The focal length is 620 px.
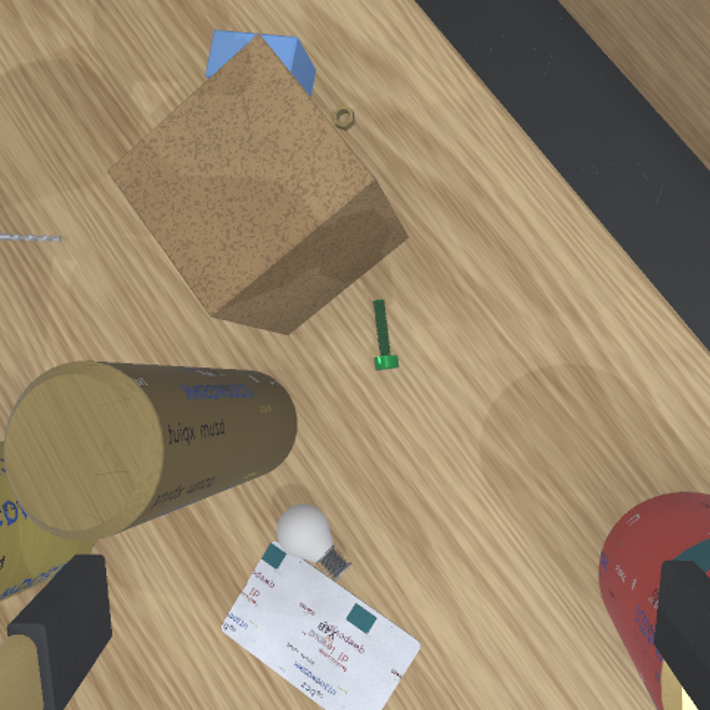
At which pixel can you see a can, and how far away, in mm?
(139, 442), 174 mm

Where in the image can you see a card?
[321,638]

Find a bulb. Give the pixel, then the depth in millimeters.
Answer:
[310, 538], 276 millimeters

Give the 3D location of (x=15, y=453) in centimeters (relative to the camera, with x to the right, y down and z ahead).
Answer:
(-10.0, 2.9, 18.2)

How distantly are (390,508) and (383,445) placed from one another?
0.03 meters

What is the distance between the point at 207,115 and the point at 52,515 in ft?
0.48

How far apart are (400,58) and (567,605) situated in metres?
0.27

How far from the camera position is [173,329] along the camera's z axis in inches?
12.61

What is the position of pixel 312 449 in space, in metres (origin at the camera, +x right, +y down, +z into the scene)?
(-0.021, 0.046, 0.301)

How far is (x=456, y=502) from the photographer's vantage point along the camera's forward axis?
0.935ft

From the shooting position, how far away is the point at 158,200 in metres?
0.23

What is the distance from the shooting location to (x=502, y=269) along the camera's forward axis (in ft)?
0.94

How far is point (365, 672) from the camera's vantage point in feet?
0.95

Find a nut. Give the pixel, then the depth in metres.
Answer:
[340,112], 0.303 metres

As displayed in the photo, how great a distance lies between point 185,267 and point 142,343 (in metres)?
0.12

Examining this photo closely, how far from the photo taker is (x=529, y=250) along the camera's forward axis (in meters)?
0.28

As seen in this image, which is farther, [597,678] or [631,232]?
[631,232]

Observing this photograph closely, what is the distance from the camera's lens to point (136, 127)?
0.33 meters

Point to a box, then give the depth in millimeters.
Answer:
[259,197], 219 millimeters

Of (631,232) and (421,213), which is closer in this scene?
(421,213)

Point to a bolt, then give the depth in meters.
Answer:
(383, 338), 0.288 meters

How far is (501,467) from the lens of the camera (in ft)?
0.92
